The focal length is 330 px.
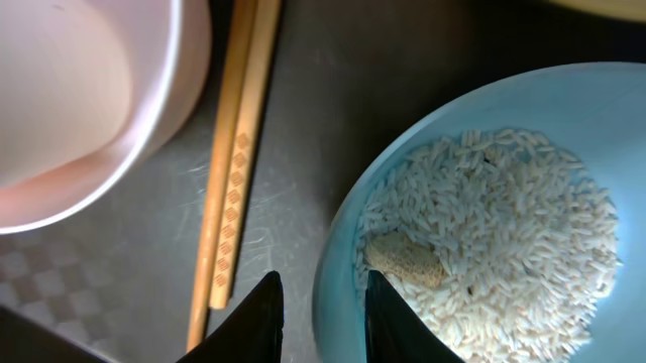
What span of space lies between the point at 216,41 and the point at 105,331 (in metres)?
0.139

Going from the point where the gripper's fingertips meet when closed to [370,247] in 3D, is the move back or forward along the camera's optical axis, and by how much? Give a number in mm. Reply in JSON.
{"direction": "forward", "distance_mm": 20}

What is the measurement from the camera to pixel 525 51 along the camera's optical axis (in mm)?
112

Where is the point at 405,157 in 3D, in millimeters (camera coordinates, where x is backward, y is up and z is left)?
(-110, 7, -29)

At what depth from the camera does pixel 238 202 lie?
0.420ft

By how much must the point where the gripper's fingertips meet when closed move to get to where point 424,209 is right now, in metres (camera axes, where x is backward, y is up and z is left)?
(-0.018, 0.025, -0.036)

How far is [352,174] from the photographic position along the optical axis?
0.413ft

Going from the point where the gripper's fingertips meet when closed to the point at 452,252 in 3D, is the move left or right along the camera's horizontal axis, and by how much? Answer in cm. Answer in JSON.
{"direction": "right", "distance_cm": 4.5}

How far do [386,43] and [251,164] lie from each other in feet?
0.217

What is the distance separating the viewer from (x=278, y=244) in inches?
5.29

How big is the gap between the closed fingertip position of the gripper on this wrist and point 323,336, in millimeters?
11

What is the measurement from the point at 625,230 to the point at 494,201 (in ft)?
0.153

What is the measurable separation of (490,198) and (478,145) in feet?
0.059

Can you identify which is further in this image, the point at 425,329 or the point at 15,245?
the point at 15,245

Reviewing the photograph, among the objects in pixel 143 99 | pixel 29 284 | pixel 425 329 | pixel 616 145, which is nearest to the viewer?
pixel 425 329

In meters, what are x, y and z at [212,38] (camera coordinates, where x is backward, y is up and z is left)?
(-0.118, 0.051, 0.039)

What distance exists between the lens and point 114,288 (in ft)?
0.474

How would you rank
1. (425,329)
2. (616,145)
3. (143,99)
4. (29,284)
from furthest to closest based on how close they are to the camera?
(29,284) → (143,99) → (616,145) → (425,329)

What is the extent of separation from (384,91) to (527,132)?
0.162ft

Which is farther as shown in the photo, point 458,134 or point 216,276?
point 216,276

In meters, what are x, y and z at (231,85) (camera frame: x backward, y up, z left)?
(-0.119, 0.034, 0.032)

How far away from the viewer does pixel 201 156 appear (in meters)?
0.129

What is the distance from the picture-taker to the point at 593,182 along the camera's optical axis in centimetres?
10.9

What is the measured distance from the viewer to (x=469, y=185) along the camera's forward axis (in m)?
0.112

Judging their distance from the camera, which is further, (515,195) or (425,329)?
(515,195)

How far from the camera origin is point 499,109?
0.324 feet

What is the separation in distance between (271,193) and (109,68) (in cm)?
7.6
